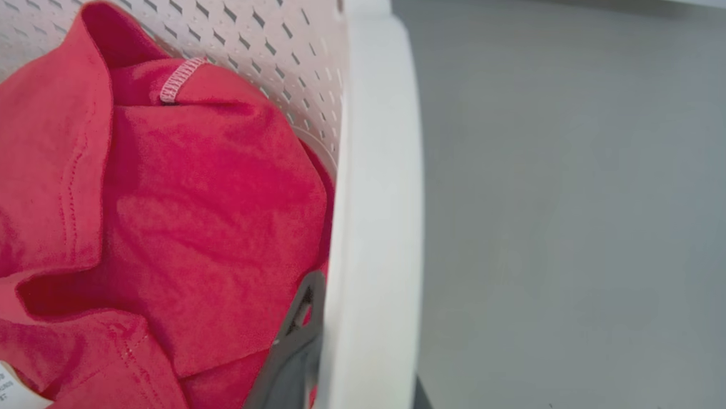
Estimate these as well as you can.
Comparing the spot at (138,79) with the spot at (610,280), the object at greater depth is the spot at (610,280).
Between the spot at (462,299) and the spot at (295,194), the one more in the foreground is the spot at (295,194).
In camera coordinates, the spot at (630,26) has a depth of 0.181 m.
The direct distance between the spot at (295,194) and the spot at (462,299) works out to 0.098 m.
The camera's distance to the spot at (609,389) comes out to 0.163 m.
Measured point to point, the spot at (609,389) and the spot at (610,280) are 0.050 m apart.
